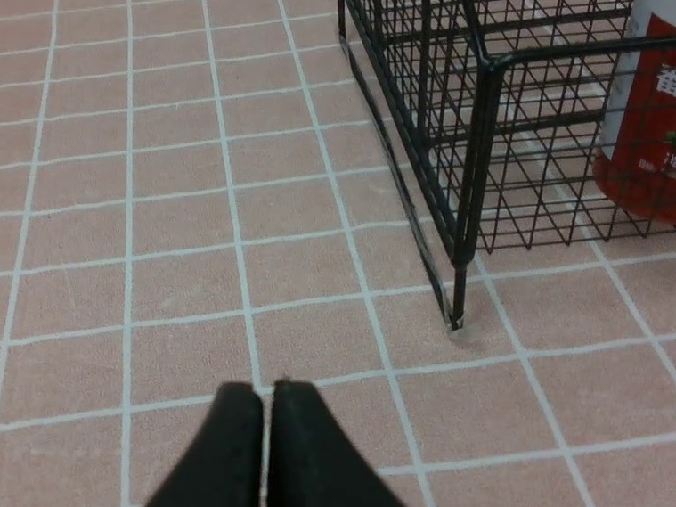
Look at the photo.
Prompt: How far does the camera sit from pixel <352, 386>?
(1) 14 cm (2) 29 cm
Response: (2) 29 cm

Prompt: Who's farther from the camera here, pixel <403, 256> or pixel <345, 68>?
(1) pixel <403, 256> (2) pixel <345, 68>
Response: (2) pixel <345, 68>

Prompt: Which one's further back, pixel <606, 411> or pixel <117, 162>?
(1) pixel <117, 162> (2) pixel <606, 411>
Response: (1) pixel <117, 162>

